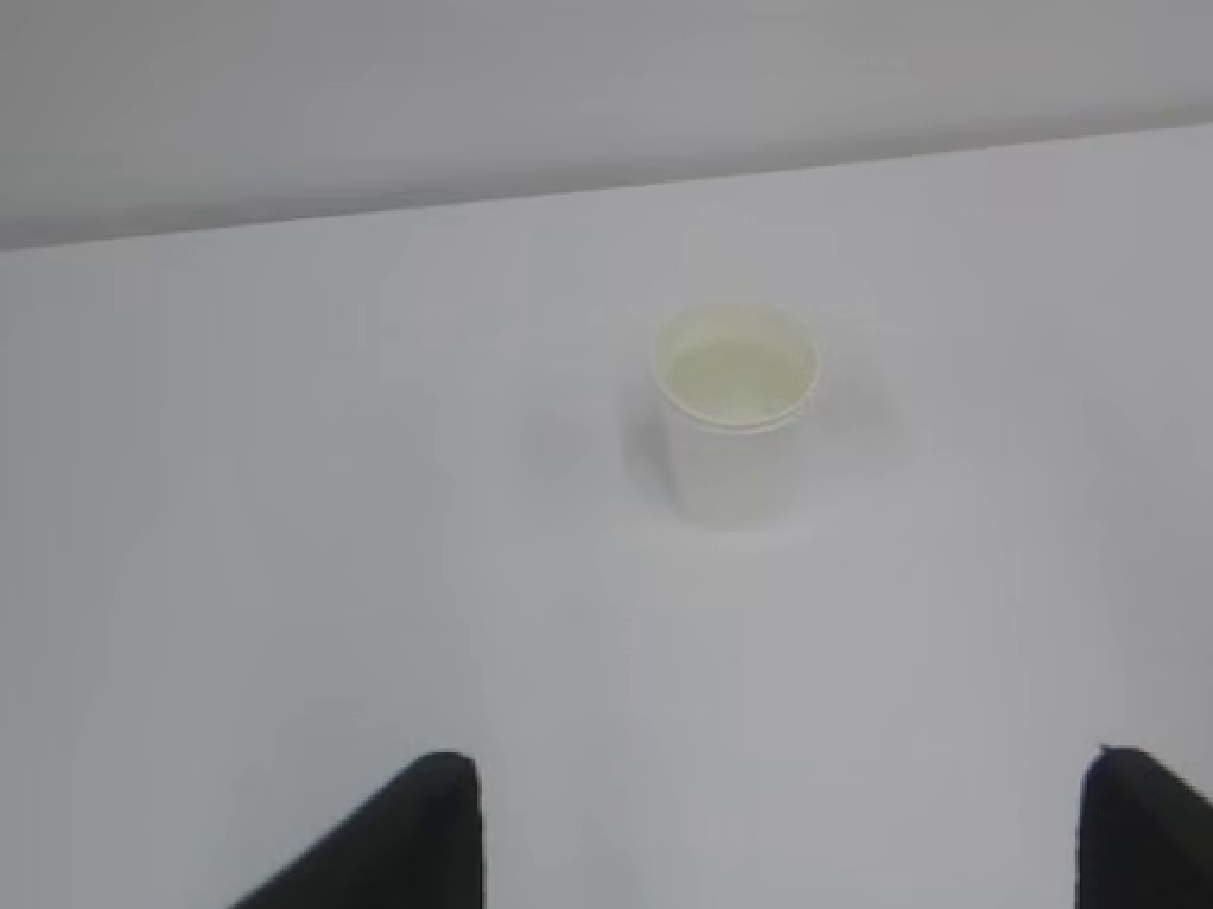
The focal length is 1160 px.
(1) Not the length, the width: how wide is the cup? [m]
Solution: 0.056 m
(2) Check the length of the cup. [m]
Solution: 0.098 m
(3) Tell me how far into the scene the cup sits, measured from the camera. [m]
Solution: 0.510 m
